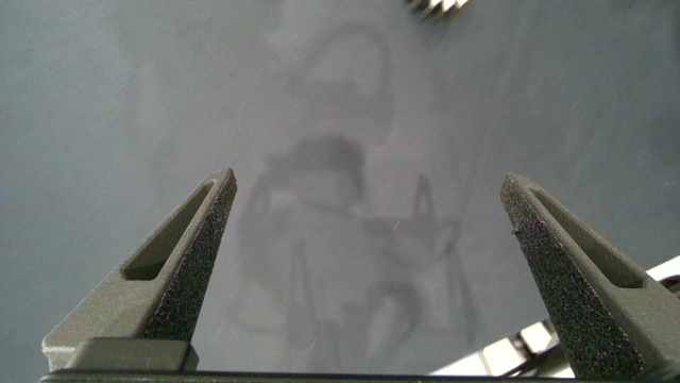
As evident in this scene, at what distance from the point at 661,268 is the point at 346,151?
260 millimetres

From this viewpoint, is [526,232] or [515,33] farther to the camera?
[515,33]

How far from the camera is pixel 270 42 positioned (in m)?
0.216

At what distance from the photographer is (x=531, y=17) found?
228mm

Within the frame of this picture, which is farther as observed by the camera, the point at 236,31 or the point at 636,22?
the point at 636,22

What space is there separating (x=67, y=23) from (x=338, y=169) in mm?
185

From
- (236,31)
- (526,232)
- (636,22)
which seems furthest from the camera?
(636,22)

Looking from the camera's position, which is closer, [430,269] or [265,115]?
[265,115]

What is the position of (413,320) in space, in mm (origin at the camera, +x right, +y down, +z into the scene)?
(54, 95, 252)

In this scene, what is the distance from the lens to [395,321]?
251 mm

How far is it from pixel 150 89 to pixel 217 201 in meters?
0.149

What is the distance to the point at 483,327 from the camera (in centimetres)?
25.7

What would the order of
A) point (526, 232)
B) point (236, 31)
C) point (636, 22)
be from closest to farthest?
1. point (526, 232)
2. point (236, 31)
3. point (636, 22)

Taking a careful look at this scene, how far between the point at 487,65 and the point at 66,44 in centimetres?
26.5

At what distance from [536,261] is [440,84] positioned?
0.156 meters

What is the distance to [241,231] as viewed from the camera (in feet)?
0.760

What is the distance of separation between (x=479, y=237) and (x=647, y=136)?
14.2 centimetres

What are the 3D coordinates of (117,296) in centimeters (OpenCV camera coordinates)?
(-4.6, 2.2, 7.1)

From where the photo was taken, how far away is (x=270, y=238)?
0.234 m

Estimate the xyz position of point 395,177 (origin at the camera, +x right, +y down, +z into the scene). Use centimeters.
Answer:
(3.8, -0.9, 23.5)

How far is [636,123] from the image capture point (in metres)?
0.245

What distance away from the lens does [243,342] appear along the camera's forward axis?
0.243 metres

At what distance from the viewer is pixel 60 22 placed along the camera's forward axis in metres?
0.204
